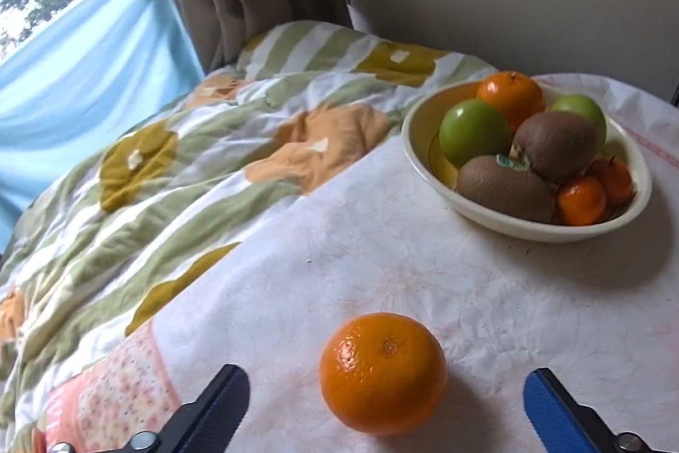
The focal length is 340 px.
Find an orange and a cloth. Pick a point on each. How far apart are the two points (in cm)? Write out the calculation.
Orange: at (382, 369), depth ≈ 13.3 cm
Cloth: at (137, 38), depth ≈ 74.5 cm
Offset across the image ≈ 123.7 cm
Depth offset = 74.5 − 13.3 = 61.2 cm
Distance = √(offset across the image² + depth offset²) = √(123.7² + 61.2²) = 138.0 cm
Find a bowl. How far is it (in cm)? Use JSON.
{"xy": [422, 121], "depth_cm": 25.6}
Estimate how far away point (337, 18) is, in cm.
104.8
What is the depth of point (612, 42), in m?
0.531
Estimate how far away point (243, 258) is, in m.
0.235
